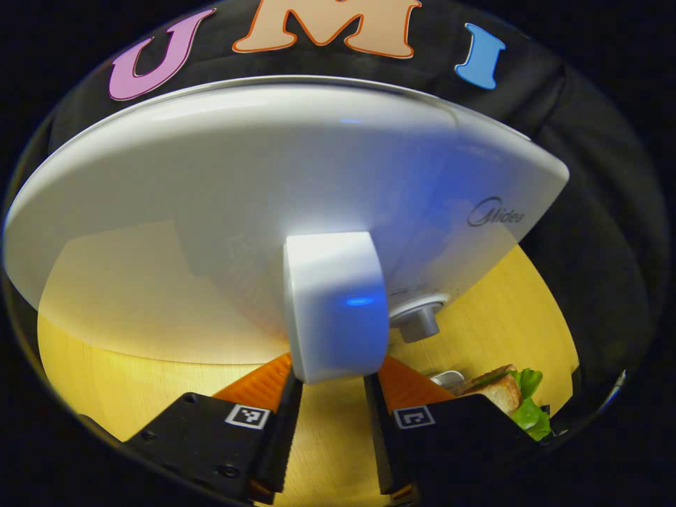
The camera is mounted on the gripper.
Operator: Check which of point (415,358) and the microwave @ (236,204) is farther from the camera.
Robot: It would be point (415,358).
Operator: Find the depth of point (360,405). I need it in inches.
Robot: Its depth is about 7 in.
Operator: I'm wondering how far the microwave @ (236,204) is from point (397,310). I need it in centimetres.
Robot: Roughly 10 cm in a straight line.
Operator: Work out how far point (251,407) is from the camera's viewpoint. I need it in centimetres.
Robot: Estimated at 6 cm.
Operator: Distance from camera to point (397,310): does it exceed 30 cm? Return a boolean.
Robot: false
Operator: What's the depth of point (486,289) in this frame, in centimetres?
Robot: It's about 32 cm away.
